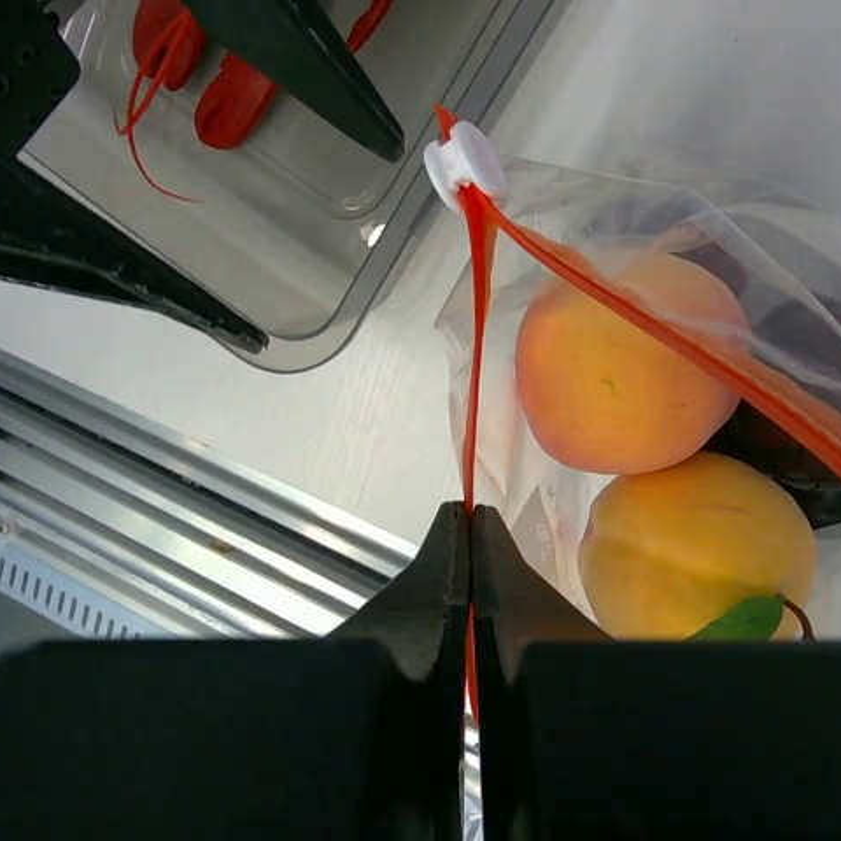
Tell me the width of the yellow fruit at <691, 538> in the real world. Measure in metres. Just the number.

0.050

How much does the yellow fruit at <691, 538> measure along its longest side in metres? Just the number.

0.077

